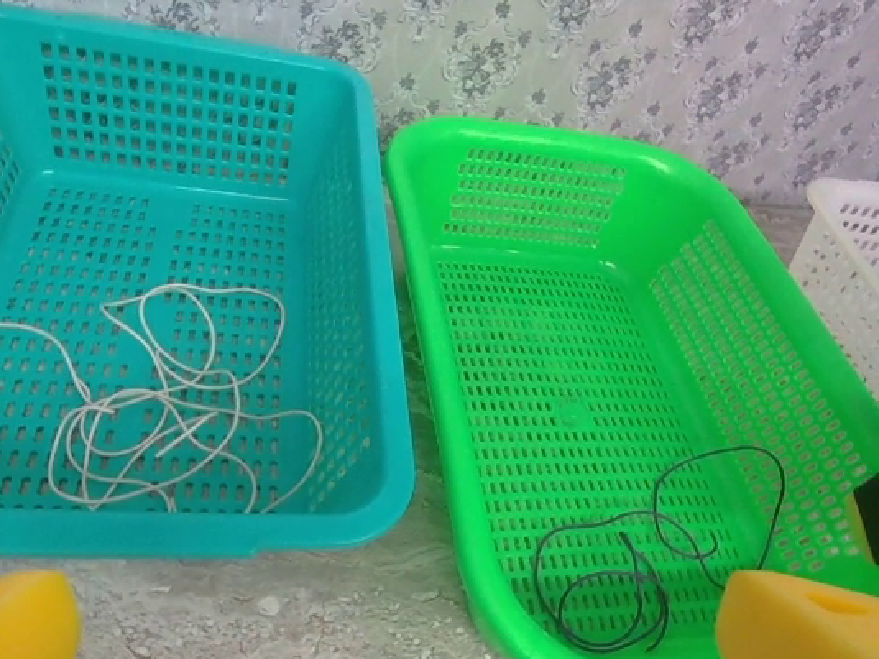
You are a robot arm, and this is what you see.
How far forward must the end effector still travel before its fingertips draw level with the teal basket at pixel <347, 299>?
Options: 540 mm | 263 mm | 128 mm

263 mm

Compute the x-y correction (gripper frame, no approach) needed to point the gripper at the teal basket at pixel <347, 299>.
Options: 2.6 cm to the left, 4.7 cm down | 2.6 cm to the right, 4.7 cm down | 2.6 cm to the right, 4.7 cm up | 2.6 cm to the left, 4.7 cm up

2.6 cm to the left, 4.7 cm down

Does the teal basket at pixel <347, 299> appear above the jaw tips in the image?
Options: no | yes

yes

